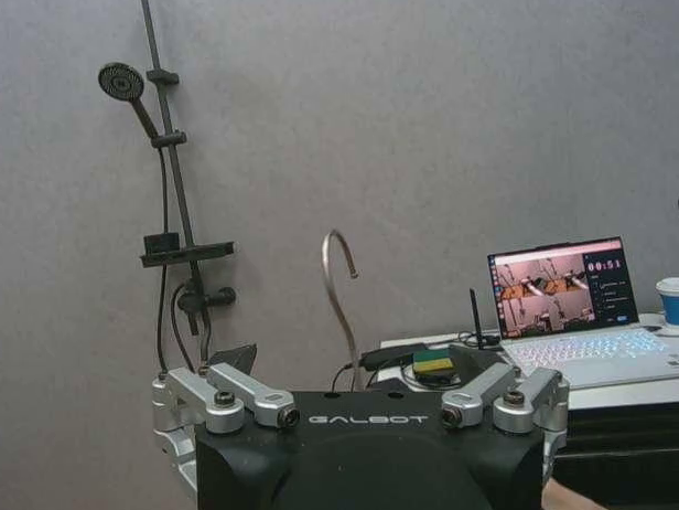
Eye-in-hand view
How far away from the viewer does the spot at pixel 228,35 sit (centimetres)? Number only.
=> 132.9
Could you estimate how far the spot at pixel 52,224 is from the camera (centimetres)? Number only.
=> 150.5
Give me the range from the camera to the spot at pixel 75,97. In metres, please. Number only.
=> 1.424
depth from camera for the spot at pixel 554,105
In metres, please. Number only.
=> 1.240
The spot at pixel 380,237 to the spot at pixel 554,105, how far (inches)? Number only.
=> 24.8
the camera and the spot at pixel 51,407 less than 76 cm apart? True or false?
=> false
